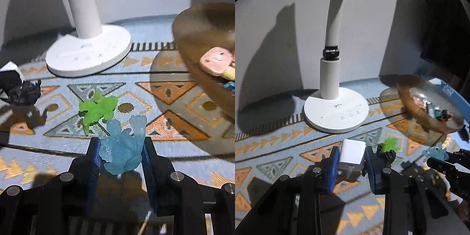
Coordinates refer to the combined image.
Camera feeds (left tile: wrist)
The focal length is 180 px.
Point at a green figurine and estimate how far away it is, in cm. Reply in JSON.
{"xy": [98, 109], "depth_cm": 19.4}
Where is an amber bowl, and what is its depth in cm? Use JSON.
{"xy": [204, 27], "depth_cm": 24.1}
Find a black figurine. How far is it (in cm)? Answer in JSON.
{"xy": [26, 92], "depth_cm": 15.8}
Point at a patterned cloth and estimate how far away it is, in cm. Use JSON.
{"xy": [175, 91], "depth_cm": 21.3}
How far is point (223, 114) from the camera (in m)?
0.17
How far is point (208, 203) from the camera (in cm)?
6.1
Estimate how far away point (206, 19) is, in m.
0.24
